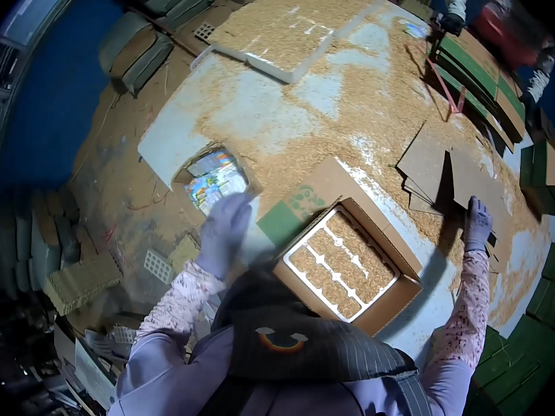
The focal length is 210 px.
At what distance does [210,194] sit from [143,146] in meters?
0.419

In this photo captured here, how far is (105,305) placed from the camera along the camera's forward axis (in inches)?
55.40

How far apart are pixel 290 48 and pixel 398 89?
0.357 m

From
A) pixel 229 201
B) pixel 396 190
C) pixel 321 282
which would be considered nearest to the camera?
pixel 229 201

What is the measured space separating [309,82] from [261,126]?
0.210m

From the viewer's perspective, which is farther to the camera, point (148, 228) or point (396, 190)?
point (148, 228)

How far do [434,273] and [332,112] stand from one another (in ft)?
1.901

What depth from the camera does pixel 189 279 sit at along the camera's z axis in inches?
12.78

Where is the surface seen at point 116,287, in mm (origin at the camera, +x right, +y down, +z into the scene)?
(-1663, 838, 1621)

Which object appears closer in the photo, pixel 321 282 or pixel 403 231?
pixel 321 282

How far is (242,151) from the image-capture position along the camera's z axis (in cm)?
58.6

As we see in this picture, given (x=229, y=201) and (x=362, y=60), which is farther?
(x=362, y=60)

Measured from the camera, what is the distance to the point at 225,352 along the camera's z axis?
19.5 cm

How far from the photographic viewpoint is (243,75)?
60.0 cm

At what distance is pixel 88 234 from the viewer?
5.766 feet

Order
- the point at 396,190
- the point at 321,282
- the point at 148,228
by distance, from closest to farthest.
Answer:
the point at 321,282 → the point at 396,190 → the point at 148,228

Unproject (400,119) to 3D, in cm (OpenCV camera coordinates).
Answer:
(37.1, -26.3, 51.9)

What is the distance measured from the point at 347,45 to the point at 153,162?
0.799 metres

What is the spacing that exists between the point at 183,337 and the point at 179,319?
0.044 m

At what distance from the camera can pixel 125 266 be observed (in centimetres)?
163.4

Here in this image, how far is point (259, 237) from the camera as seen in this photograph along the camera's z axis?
23.56 inches

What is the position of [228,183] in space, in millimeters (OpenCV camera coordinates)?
(-123, -62, 530)

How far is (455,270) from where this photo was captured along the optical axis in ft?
1.596
